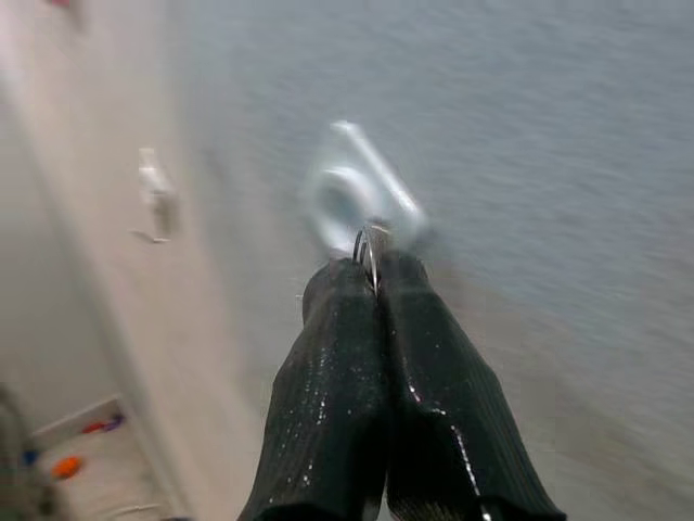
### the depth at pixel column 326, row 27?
~114 millimetres

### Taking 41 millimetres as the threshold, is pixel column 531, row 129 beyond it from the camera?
Yes

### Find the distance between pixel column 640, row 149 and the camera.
~68 millimetres

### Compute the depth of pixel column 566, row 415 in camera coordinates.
~96 millimetres

